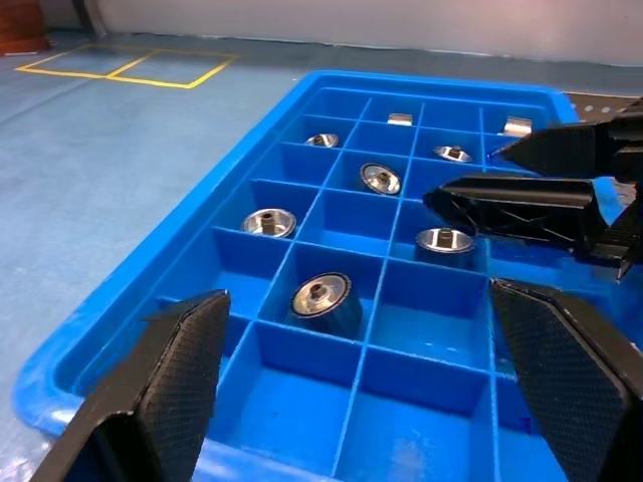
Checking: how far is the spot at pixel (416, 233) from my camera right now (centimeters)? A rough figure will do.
25 centimeters.

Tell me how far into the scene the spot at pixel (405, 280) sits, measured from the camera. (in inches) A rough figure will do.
8 inches.

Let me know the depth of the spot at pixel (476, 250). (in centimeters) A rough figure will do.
21 centimeters.

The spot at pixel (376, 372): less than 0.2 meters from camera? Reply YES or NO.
YES.

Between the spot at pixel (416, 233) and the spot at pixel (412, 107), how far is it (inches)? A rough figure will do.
6 inches.

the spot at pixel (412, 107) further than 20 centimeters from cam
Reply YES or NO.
YES.

